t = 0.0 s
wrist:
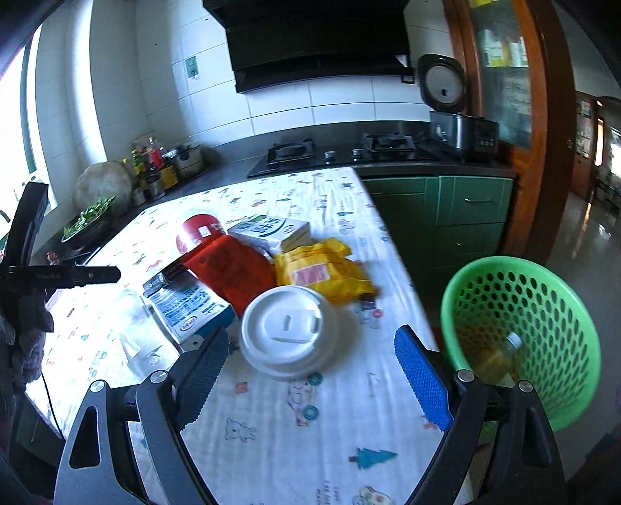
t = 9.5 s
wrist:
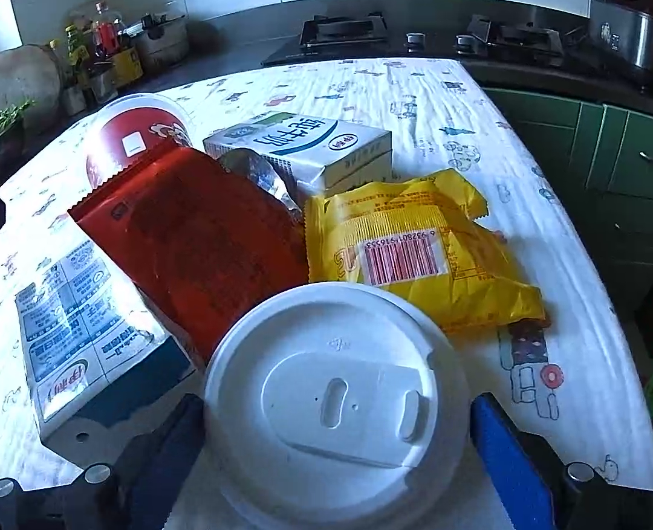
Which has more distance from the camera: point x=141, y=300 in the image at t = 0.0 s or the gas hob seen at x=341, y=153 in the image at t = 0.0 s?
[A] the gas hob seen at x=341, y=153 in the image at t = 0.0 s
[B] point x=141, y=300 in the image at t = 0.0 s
A
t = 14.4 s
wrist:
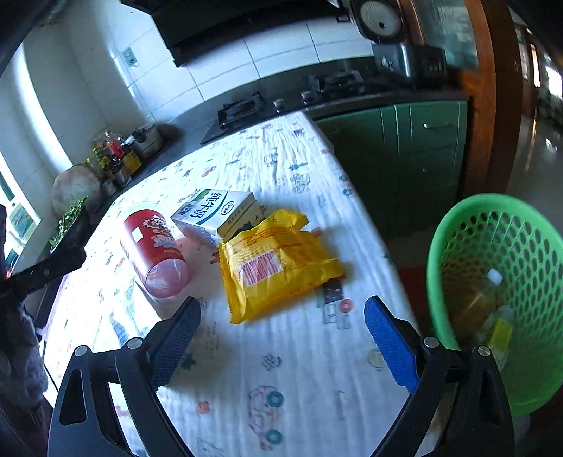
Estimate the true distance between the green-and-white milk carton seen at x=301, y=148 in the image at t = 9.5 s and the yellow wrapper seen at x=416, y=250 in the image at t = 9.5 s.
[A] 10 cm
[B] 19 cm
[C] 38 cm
A
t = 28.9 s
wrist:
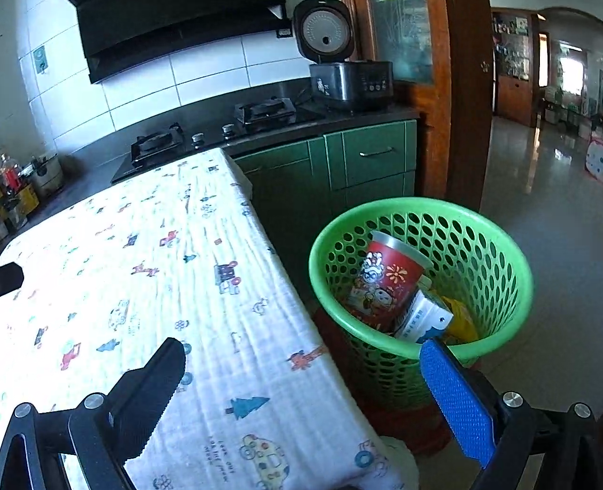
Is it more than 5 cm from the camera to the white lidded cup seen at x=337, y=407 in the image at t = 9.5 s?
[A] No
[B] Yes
B
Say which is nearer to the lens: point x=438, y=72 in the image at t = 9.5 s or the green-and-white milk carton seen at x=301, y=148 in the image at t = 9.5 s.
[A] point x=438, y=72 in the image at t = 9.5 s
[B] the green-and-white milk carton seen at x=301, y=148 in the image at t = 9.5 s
B
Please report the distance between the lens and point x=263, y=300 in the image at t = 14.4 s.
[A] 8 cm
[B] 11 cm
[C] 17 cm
C
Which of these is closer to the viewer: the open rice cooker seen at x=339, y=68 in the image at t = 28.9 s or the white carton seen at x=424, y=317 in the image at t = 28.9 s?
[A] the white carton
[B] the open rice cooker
A
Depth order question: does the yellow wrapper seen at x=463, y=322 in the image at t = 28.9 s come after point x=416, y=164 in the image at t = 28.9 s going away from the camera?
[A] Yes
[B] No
B
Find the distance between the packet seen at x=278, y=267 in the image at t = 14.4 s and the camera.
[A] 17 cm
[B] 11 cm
A
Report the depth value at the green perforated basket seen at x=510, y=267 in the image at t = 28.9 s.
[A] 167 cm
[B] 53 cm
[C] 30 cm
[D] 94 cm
C
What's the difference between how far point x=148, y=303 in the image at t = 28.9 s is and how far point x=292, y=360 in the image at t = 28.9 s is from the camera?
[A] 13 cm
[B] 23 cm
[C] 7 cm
C
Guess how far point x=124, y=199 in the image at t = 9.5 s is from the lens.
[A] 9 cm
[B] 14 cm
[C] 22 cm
B
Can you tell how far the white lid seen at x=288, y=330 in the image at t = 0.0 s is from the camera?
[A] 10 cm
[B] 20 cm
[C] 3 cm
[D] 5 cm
B
